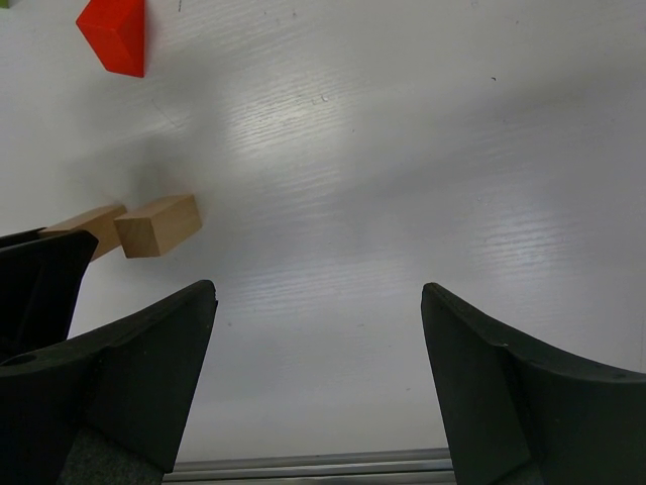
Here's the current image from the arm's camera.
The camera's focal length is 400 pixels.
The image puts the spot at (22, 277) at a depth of 7.8 inches.
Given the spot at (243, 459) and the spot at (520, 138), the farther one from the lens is the spot at (243, 459).
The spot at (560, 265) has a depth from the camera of 9.4 inches.
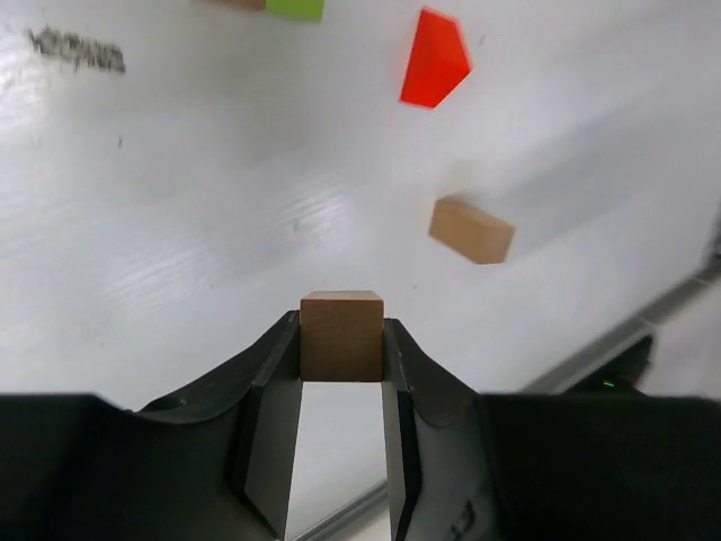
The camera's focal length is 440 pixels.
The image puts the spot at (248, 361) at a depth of 4.0 inches.
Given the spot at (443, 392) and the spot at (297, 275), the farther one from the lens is the spot at (297, 275).
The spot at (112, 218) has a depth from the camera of 8.0 inches.
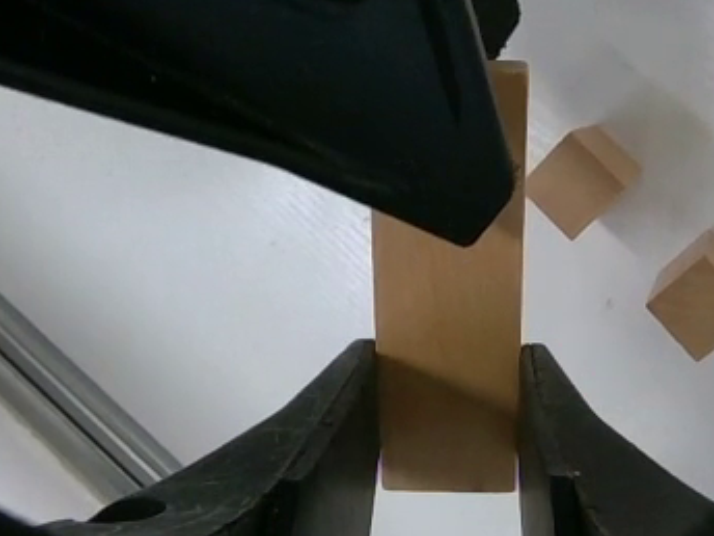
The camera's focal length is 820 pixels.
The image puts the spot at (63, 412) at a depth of 16.9 inches.
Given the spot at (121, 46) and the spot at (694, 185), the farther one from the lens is the spot at (694, 185).
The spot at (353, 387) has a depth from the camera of 4.6 inches.
